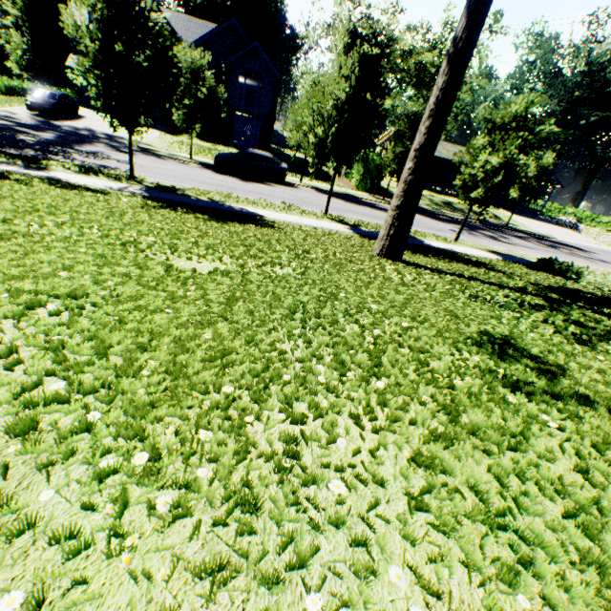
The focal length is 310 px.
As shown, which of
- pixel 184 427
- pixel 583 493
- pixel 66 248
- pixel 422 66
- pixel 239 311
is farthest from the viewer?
pixel 422 66

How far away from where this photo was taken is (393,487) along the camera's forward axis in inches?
69.7

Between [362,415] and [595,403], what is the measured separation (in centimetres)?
247

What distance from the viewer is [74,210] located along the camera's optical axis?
649 centimetres

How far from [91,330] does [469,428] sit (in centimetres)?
307

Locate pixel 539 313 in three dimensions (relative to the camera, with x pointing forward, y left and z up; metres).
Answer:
(5.77, -4.43, -0.15)

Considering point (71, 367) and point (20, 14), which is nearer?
point (71, 367)

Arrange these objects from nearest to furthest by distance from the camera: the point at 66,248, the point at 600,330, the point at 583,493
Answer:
the point at 583,493, the point at 66,248, the point at 600,330

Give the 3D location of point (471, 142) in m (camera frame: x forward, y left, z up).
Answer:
(14.90, -8.08, 7.94)

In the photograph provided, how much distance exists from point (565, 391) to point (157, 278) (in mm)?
4625

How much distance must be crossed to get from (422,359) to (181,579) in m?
2.75

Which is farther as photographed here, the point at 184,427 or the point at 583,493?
the point at 583,493

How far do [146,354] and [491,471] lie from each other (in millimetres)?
2564

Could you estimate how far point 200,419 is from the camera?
187 cm

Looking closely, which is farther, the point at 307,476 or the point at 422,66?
the point at 422,66

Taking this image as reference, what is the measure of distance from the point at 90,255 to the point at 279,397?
3444 mm

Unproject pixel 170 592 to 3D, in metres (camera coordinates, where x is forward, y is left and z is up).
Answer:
(1.16, 0.51, -1.09)

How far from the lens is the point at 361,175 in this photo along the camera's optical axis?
27859 millimetres

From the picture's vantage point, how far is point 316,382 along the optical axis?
8.02 ft

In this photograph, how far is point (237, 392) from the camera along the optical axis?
83.6 inches

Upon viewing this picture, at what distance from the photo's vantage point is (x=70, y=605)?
108cm

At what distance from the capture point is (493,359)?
3496 millimetres

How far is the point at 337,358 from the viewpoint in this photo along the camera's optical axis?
282 centimetres
